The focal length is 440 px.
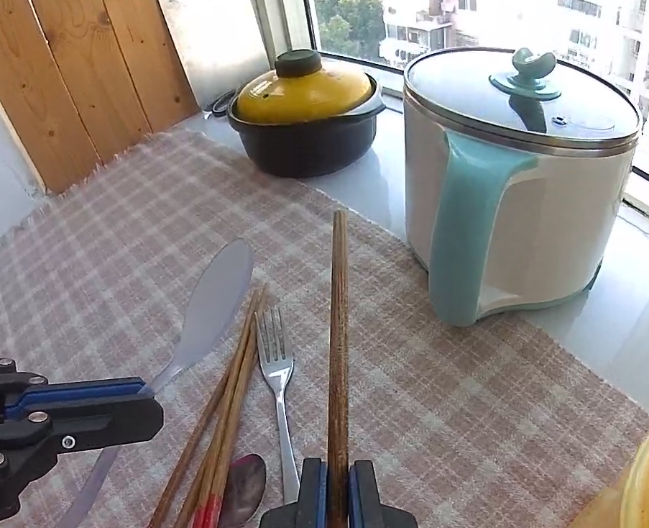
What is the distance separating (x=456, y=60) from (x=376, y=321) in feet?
0.695

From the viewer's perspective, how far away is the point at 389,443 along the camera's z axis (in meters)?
0.254

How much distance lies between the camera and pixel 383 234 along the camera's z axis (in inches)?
15.29

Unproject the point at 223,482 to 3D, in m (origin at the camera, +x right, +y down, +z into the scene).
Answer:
(-0.063, 0.131, 0.242)

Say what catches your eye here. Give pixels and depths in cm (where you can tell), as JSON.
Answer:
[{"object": "metal fork", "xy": [277, 373], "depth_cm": 30.1}, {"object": "yellow lid", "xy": [305, 114], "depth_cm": 41.7}, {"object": "wooden chopstick", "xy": [338, 330]}, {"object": "small metal spoon", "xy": [245, 488], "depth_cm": 23.7}]

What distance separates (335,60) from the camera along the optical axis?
27.06 inches

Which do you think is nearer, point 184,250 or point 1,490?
point 1,490

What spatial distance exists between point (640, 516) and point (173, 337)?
0.333m

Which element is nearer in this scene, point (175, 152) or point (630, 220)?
point (630, 220)

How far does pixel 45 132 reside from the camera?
0.523 m

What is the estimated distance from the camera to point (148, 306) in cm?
37.1

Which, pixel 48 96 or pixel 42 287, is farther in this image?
pixel 48 96

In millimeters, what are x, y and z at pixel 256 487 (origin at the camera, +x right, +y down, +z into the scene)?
(-42, 132, 238)

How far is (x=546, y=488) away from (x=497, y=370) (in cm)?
8.8

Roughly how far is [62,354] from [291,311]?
21.9 cm

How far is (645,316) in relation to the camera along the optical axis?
296 millimetres

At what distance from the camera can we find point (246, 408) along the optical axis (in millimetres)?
286

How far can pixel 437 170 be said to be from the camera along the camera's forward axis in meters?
0.264
